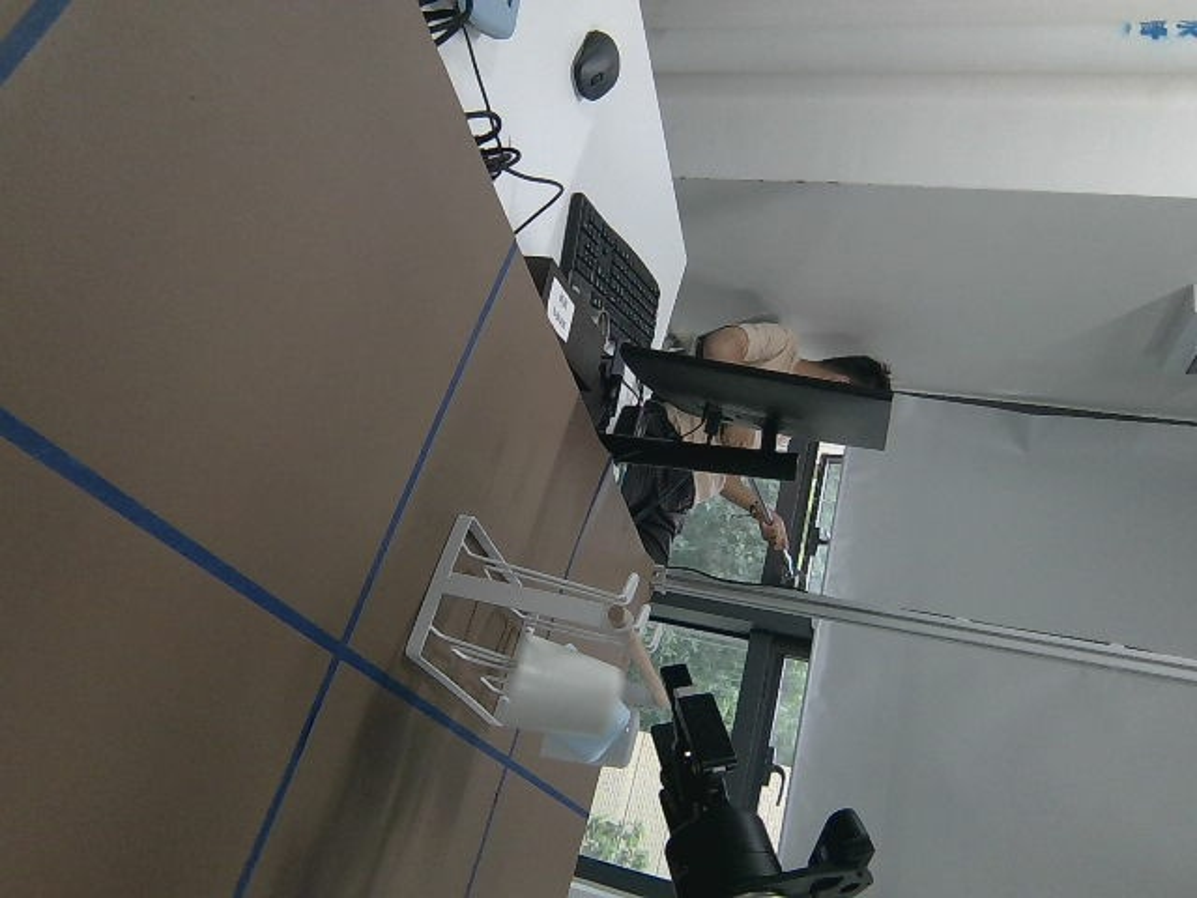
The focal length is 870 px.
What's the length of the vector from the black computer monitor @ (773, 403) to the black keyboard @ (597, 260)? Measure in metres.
About 0.354 metres.
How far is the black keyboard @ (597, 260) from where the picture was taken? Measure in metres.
About 1.259 metres.
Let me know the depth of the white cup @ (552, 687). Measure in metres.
About 0.680 metres.
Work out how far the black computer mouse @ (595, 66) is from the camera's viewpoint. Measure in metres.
About 1.136 metres.
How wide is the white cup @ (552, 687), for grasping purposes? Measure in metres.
About 0.064 metres.
